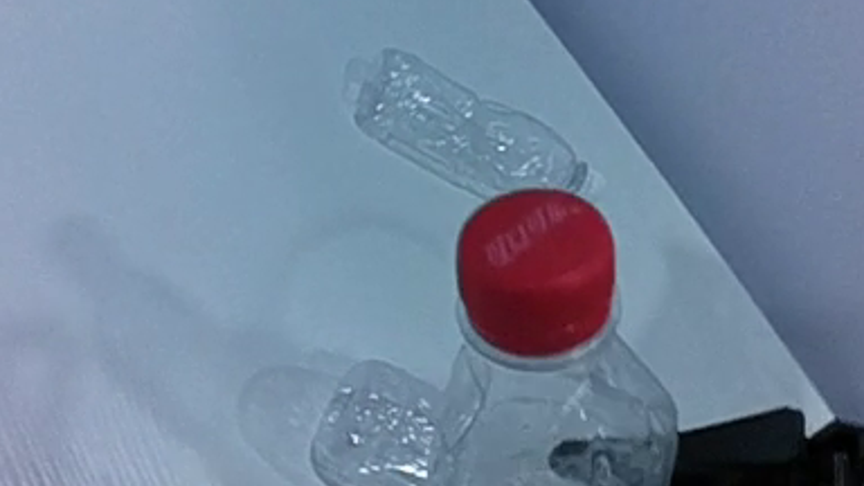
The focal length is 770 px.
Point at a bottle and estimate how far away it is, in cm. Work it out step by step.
Location: (475, 142)
Endpoints: (346, 74), (574, 192)
Size in pixels = sqrt((574 - 346)^2 + (192 - 74)^2) = 257 px
Actual size ≈ 20.6 cm
Distance = focal length * actual size / size in pixels = 770 * 20.6 / 257 = 61.7 cm
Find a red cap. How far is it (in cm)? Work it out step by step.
Location: (534, 250)
Endpoints: (535, 190), (535, 356)
Size in pixels = 356 - 190 = 166 px
Actual size ≈ 3.5 cm
Distance = focal length * actual size / size in pixels = 770 * 3.5 / 166 = 16.2 cm
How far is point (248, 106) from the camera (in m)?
0.514
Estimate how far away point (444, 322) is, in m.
0.489
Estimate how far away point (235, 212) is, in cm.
45.0
